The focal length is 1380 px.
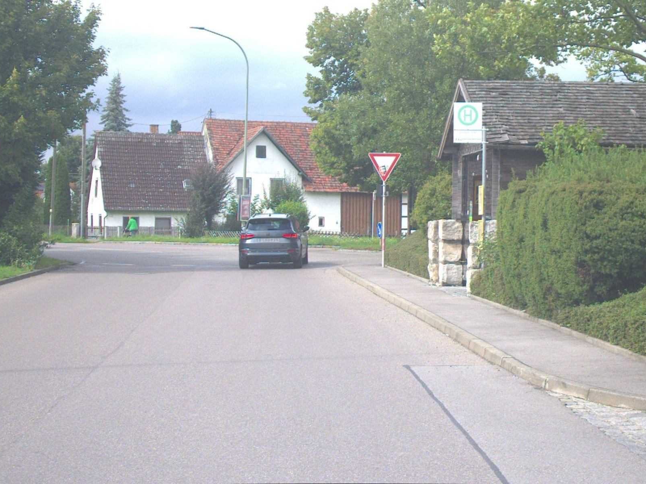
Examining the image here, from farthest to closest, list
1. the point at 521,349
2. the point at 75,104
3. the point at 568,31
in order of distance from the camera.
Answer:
the point at 75,104, the point at 568,31, the point at 521,349

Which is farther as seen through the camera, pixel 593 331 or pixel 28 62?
pixel 28 62

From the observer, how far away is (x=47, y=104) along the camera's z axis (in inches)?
1466

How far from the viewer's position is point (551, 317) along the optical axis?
57.8 feet

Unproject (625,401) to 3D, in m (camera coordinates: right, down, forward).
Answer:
(2.40, 1.26, 10.95)

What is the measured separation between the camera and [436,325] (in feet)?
63.4

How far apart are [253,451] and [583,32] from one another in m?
25.2

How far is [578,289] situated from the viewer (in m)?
15.8

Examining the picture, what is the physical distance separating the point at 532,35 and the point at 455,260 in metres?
7.44

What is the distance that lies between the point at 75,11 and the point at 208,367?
2629 cm

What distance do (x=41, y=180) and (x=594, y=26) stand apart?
18150 mm

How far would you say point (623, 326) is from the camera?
551 inches

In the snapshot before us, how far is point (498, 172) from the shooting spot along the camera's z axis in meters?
24.8

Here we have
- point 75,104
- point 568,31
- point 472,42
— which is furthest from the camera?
point 75,104

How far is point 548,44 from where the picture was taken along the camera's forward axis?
32.0 metres

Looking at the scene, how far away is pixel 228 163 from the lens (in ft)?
252

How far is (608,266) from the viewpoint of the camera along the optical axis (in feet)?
49.6

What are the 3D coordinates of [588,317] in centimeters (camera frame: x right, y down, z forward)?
(298, 84, 1550)

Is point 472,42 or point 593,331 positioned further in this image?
point 472,42

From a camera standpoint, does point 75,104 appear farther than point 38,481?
Yes

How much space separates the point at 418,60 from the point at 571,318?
2050 cm

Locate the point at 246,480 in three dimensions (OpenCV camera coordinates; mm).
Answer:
(-450, 1388, 8086)

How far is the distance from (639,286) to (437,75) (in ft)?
70.3
